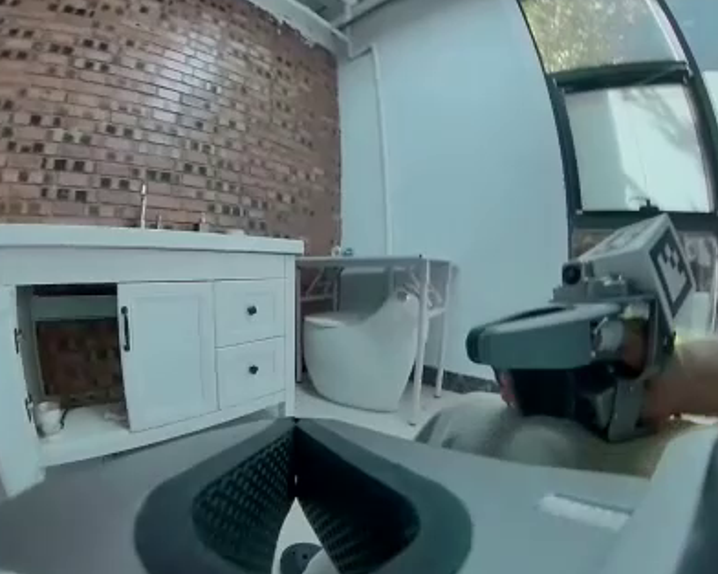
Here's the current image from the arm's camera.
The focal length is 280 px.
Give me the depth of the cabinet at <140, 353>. 60 centimeters.
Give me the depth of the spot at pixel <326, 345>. 131 centimeters.
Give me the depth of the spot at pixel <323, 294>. 182 centimeters.
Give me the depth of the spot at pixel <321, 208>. 185 centimeters.
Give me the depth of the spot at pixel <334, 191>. 195 centimeters.
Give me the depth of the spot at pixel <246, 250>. 84 centimeters.
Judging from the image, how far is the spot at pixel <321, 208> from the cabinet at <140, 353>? 149 centimeters.
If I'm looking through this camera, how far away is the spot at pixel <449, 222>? 157 centimeters.
